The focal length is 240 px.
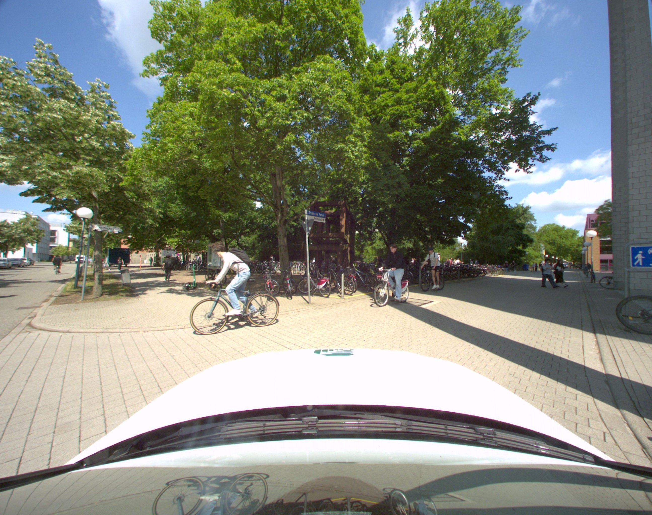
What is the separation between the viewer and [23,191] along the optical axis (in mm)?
14480

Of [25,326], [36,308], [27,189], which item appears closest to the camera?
[25,326]

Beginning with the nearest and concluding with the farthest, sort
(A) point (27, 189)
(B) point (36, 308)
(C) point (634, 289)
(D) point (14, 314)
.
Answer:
(D) point (14, 314)
(B) point (36, 308)
(C) point (634, 289)
(A) point (27, 189)

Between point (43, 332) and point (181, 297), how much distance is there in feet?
12.7

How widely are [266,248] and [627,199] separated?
152 feet

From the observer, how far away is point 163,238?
43.4m

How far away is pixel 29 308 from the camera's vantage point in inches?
290

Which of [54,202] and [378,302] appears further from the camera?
[54,202]

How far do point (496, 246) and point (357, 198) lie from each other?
40.5 meters

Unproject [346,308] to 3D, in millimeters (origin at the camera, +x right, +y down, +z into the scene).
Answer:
(446, 1433, 6780)

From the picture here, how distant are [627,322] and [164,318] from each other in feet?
35.4

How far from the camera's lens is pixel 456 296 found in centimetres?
937

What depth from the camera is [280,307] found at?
696cm

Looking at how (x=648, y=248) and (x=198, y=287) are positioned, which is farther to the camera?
(x=198, y=287)

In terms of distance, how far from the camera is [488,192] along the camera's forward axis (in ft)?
51.8

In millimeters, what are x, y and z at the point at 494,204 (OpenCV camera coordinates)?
(12756, -3978, 19021)

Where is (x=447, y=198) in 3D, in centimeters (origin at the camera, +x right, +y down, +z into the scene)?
(659, -322, 1370)

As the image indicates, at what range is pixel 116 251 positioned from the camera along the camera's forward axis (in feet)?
127

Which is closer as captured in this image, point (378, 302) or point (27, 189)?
point (378, 302)

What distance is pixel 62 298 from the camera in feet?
27.7

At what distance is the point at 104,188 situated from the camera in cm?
744

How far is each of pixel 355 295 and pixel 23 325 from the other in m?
8.56

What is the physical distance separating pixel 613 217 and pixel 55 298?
2493cm
